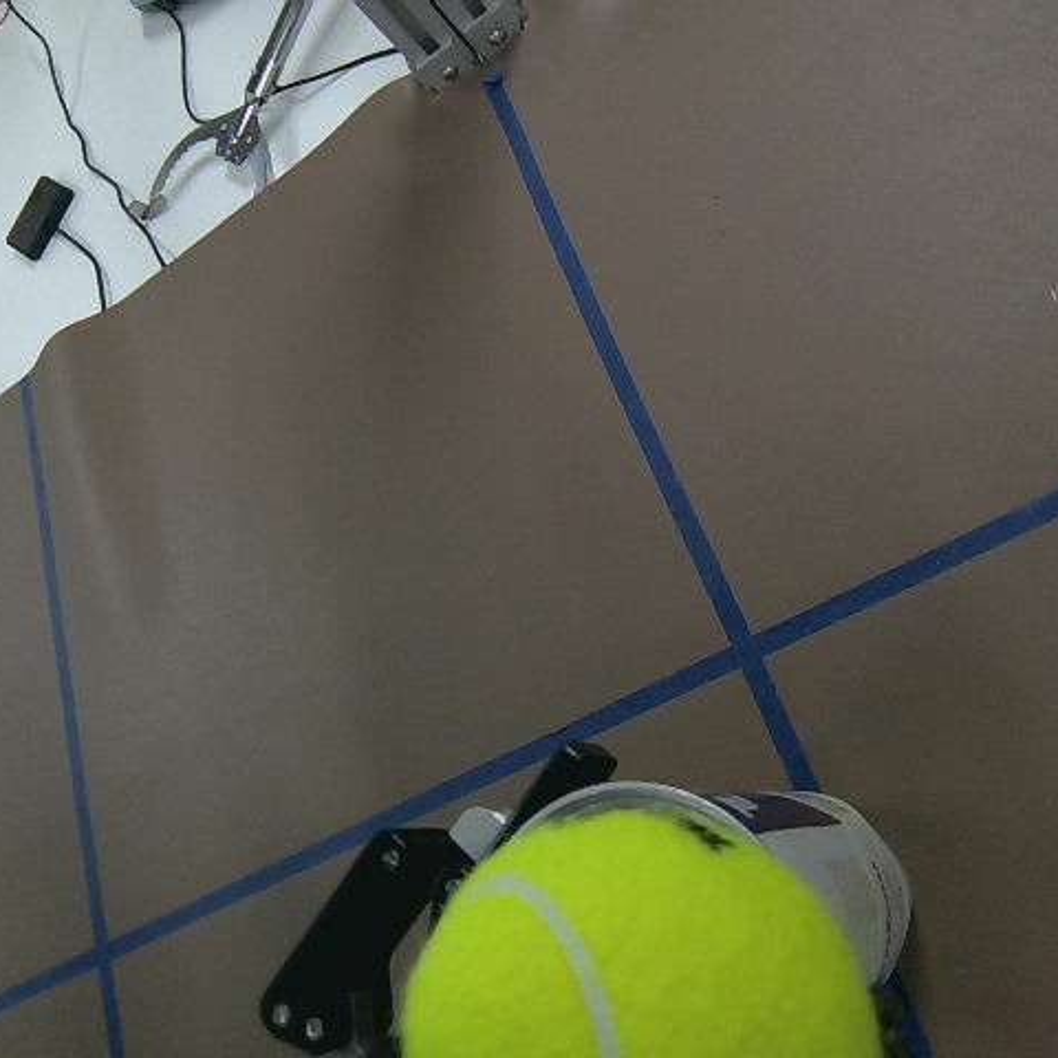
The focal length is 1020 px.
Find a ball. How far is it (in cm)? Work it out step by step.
Position in the image: (624, 935)
Endpoints: (433, 933), (840, 933)
Size in the image = 840 - 433 = 407 px
True size ≈ 5.7 cm
Distance = focal length * true size / size in the image = 1020 * 5.7 / 407 = 14.3 cm
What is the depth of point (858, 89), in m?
0.47
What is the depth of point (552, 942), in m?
0.13
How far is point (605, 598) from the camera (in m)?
0.47
